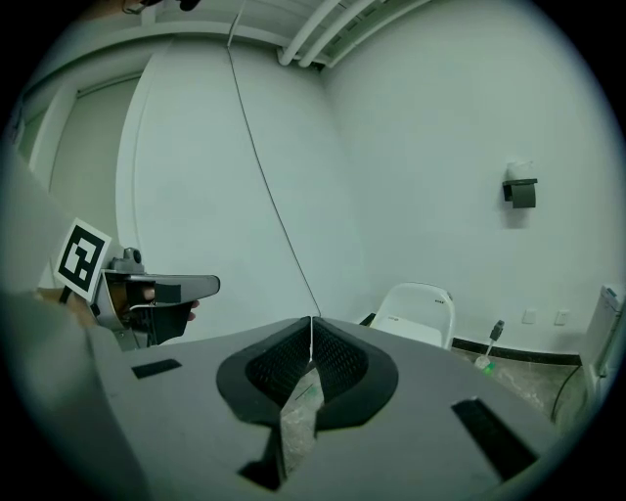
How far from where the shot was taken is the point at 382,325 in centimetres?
70.2

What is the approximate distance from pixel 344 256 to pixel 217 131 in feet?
3.786

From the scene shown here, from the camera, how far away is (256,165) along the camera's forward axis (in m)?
0.730

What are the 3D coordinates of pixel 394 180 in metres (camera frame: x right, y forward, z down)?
(0.565, 0.902, -0.463)

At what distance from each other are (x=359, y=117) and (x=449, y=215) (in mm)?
982

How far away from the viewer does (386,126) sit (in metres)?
0.801

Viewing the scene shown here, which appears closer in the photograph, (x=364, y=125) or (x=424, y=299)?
(x=424, y=299)

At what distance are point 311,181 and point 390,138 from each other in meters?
0.640

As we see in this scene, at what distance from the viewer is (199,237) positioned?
576 millimetres

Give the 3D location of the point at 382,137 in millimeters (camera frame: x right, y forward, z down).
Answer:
(495, 854, -782)

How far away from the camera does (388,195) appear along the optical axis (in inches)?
38.12

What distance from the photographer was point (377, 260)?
118.7 centimetres

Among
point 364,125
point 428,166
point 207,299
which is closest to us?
point 207,299

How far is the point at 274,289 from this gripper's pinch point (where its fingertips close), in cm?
73.6

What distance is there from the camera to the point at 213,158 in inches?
23.42

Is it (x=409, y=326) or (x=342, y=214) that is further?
(x=342, y=214)

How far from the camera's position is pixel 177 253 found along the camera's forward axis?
0.519 m

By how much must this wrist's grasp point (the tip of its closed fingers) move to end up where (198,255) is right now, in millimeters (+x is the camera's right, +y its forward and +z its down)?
(-518, 467, -13)

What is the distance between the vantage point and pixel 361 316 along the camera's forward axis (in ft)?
4.117

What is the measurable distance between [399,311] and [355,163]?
1124 mm

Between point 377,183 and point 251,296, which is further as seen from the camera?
point 377,183

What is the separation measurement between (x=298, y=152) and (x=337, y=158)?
38.1 centimetres

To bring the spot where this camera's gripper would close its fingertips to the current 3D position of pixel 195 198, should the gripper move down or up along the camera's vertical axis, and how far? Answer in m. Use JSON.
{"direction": "up", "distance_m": 0.281}

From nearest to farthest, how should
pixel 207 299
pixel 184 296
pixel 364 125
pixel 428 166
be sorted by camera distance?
pixel 184 296 → pixel 207 299 → pixel 428 166 → pixel 364 125

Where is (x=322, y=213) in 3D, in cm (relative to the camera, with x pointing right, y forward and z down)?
(6.1, 99.3, -22.8)

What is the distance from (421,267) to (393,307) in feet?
1.270

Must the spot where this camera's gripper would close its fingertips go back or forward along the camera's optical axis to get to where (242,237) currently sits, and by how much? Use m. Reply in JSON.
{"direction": "forward", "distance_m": 0.587}
